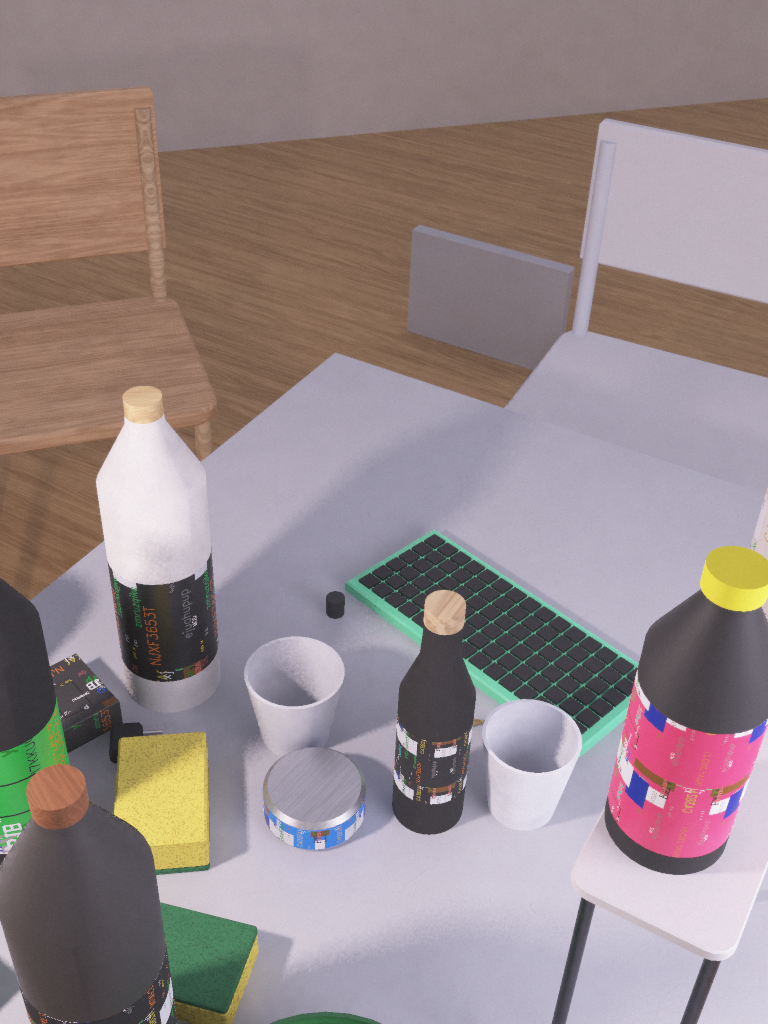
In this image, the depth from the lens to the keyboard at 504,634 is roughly 44.7 inches.
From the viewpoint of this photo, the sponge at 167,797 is 37.1 inches away.
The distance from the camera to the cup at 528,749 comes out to 39.4 inches.
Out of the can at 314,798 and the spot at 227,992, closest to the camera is the spot at 227,992.
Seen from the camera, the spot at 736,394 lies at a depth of 79.2 inches.
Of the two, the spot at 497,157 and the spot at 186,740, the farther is the spot at 497,157.
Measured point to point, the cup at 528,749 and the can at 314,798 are 7.4 inches apart.
